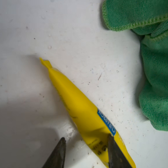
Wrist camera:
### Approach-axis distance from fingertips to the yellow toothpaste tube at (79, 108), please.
0.8 centimeters

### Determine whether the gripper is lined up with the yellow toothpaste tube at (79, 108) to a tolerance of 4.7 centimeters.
yes

